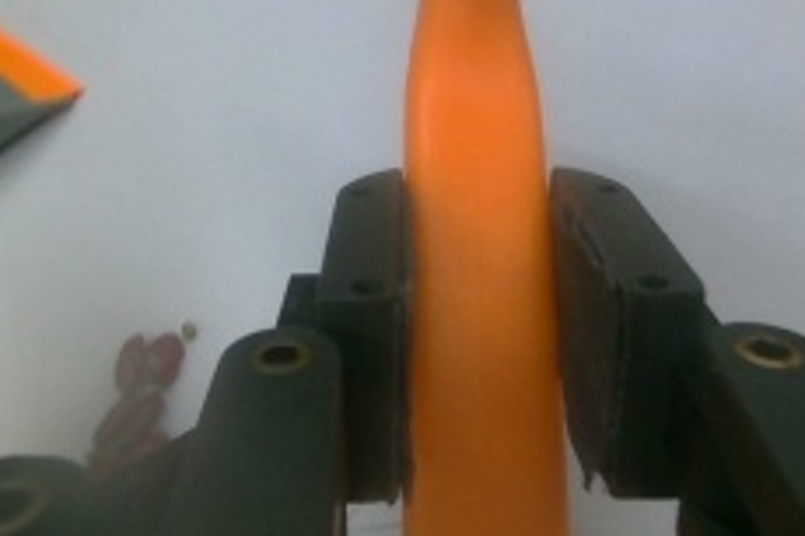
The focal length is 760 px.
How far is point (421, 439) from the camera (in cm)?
8.2
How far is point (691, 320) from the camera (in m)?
0.074
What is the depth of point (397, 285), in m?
0.078
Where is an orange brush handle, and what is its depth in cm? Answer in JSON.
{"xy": [484, 513], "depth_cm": 7.3}
